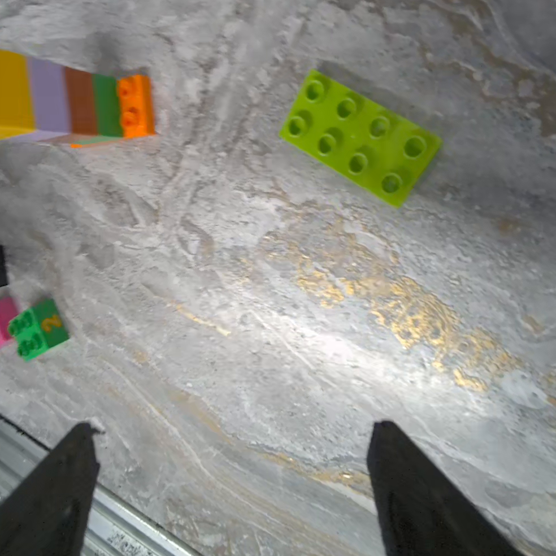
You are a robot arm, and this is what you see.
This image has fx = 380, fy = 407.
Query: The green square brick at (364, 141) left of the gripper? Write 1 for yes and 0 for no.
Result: 0
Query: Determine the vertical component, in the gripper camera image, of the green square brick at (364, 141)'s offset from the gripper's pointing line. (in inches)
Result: up: 1.8
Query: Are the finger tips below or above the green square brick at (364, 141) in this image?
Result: below
